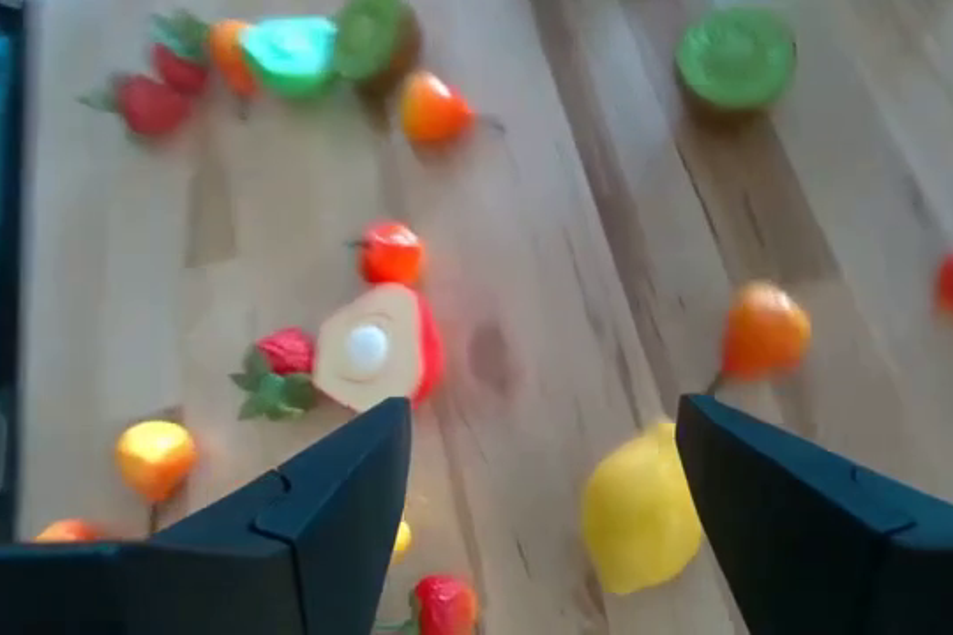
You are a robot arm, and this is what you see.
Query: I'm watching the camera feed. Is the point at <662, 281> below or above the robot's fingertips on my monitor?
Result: above
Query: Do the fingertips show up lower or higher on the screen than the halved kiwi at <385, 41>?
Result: lower
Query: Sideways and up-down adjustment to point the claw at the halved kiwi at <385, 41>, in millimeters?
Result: left: 67 mm / up: 85 mm
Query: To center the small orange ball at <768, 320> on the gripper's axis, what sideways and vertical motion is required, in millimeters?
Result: right: 91 mm / down: 21 mm
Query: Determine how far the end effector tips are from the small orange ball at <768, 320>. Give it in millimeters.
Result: 141 mm
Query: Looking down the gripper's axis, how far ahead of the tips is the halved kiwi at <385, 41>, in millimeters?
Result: 208 mm
